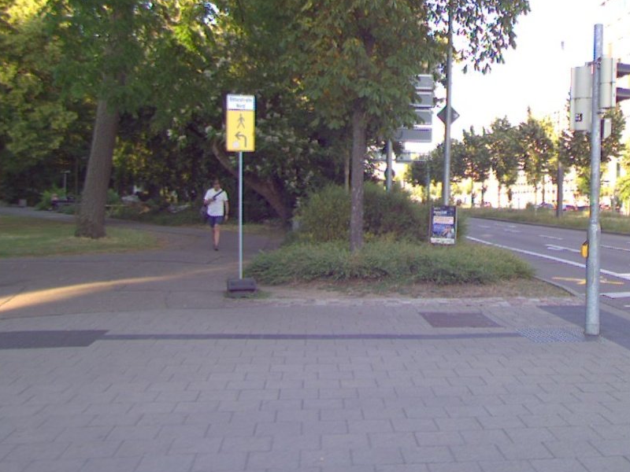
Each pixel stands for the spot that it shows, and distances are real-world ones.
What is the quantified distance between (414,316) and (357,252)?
12.3ft

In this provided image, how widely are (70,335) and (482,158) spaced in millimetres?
51087

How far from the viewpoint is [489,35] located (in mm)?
15388

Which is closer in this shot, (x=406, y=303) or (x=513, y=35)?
(x=406, y=303)

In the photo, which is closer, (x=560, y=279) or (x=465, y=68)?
(x=560, y=279)

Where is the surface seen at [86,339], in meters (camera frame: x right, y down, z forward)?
(-2.24, 0.98, 8.32)

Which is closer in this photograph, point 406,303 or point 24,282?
point 406,303

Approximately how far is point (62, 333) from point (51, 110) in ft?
88.8

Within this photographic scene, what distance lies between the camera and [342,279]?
499 inches

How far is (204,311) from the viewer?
1021cm

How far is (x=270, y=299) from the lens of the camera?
11681 millimetres

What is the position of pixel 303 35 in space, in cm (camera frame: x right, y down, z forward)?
(-19, -363, 1472)

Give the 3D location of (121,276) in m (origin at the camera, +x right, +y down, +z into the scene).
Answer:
(-3.24, 0.66, 14.16)

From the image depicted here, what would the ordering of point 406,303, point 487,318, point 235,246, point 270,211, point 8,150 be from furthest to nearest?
1. point 270,211
2. point 8,150
3. point 235,246
4. point 406,303
5. point 487,318

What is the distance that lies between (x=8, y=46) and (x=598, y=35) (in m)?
30.0

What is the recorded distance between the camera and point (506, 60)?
14260 millimetres

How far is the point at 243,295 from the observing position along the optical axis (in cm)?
1200

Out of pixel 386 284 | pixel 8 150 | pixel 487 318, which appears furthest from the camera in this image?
pixel 8 150

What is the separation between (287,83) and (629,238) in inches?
643

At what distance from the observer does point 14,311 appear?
1023 cm

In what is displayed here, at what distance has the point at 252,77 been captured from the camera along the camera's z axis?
25.0 m

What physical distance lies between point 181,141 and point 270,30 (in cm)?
1119

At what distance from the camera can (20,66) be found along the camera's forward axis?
111 ft
